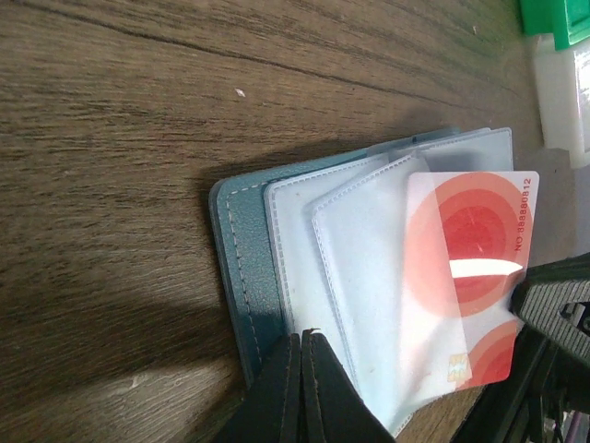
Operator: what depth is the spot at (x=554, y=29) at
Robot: About 28 cm
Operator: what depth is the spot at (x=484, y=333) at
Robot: About 14 cm
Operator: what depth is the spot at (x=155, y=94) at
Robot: About 8 cm
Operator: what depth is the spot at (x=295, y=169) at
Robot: About 10 cm
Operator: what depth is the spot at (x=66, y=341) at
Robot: About 6 cm
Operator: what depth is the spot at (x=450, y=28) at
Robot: About 19 cm
